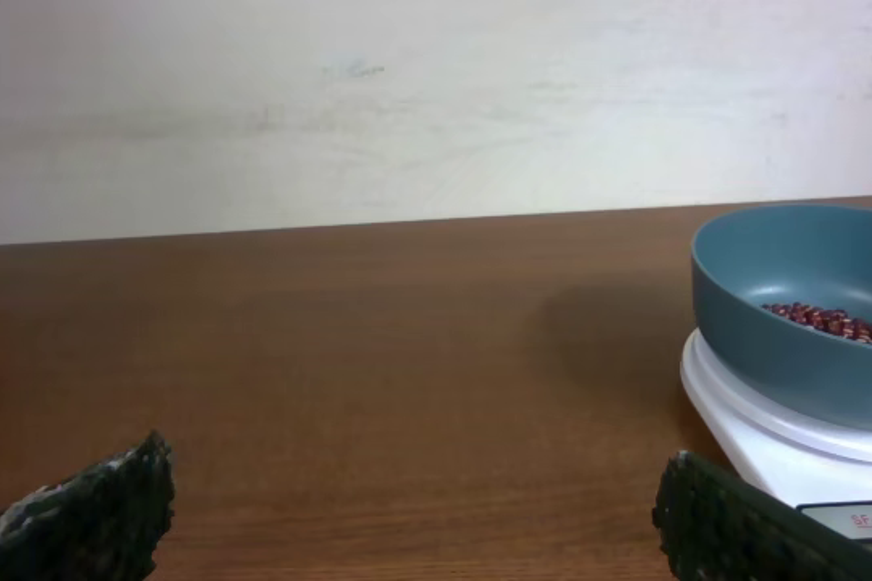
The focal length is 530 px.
the bowl at (x=834, y=257) horizontal side vs hand: Right.
distance from fingertips to the scale at (x=855, y=476): 10.8 inches.
approach-axis distance from the jaw tips to the bowl at (x=834, y=257): 9.9 inches.
